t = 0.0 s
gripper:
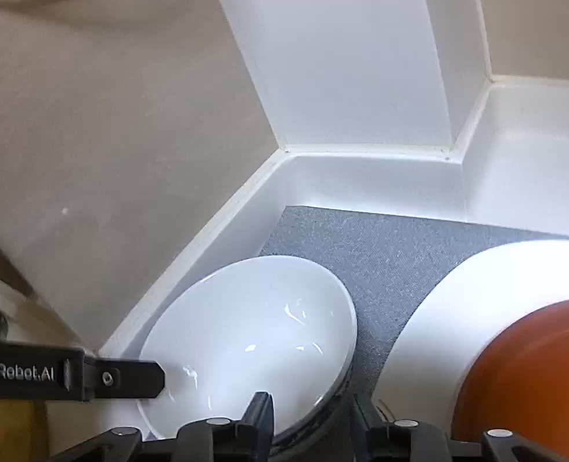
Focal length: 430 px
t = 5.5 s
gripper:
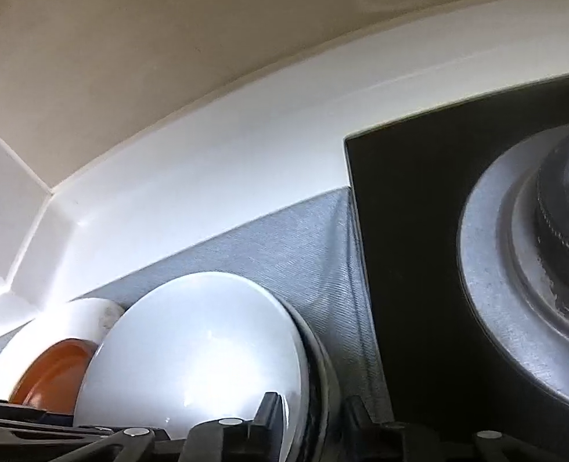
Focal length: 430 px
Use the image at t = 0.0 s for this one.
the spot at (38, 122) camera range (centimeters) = 20.0
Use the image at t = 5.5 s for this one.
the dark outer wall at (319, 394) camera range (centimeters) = 13.6
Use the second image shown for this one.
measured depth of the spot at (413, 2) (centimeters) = 35.0
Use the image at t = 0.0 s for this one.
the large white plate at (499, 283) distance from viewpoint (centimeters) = 21.2
